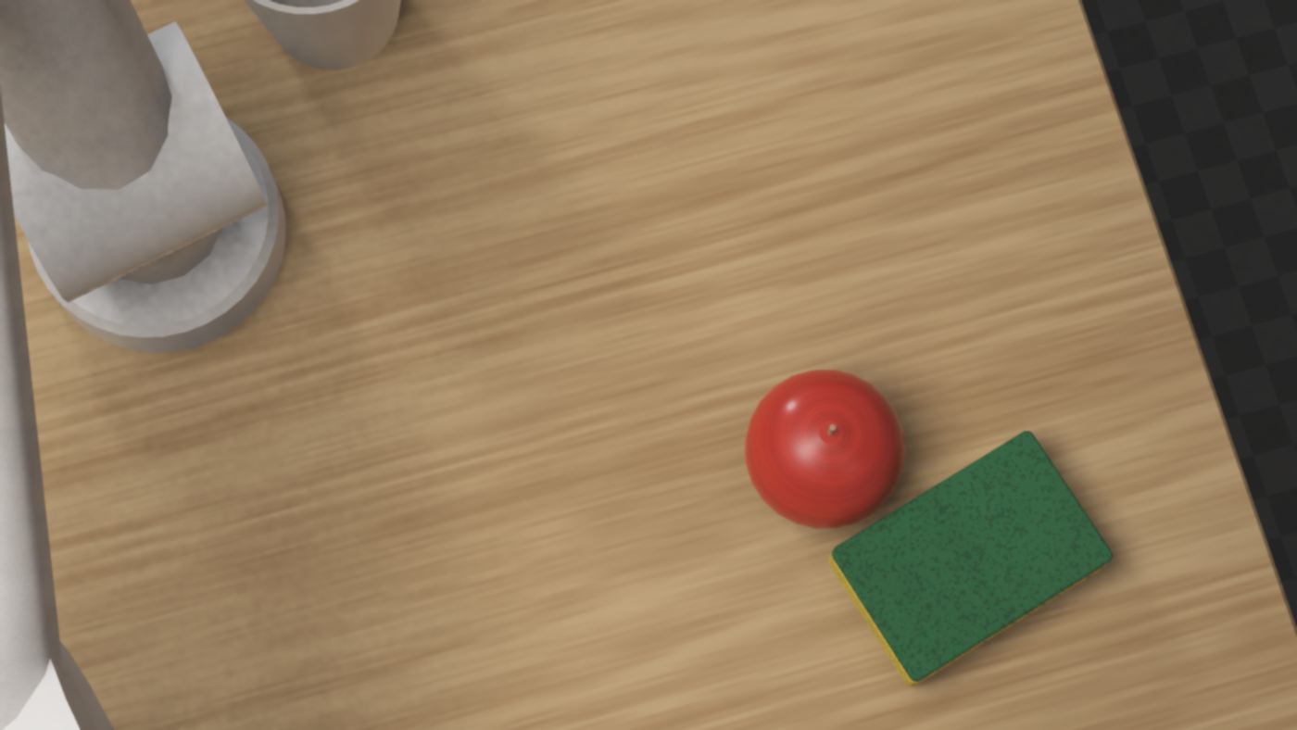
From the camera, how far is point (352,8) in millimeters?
1094 millimeters

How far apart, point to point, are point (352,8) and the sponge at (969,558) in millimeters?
358 millimeters

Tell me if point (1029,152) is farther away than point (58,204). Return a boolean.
true

